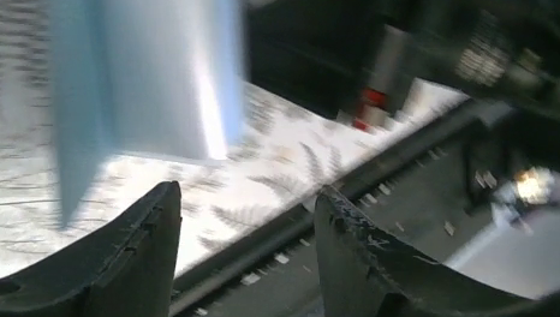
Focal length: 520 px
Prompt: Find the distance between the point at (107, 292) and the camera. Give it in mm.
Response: Approx. 71 mm.

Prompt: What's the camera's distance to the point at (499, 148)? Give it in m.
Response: Approx. 0.465 m.

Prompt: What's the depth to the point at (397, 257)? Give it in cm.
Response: Approx. 9.1 cm.

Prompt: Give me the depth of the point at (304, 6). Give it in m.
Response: Approx. 0.225 m.

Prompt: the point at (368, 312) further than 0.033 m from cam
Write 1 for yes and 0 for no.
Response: 1

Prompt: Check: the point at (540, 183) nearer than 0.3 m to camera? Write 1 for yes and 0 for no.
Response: 0

